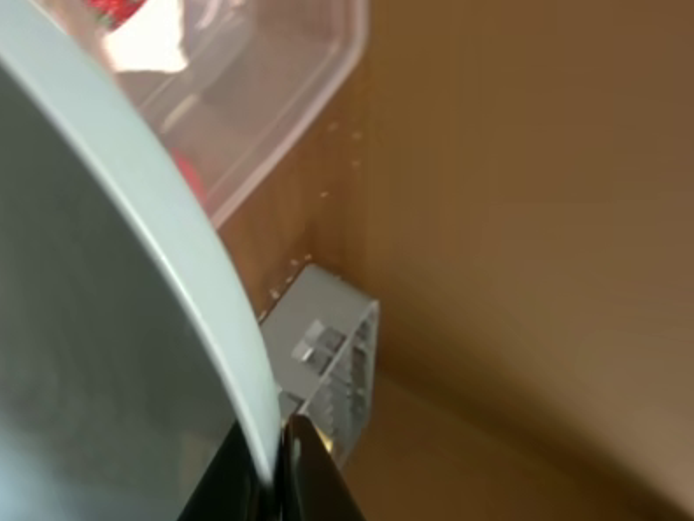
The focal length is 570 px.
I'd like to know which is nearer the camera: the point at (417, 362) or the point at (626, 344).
the point at (626, 344)
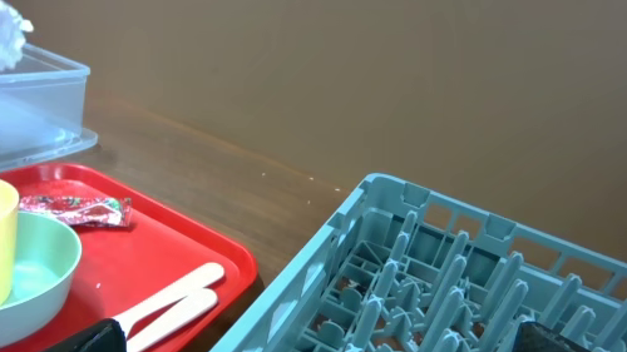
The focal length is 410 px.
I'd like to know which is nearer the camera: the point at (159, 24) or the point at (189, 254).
the point at (189, 254)
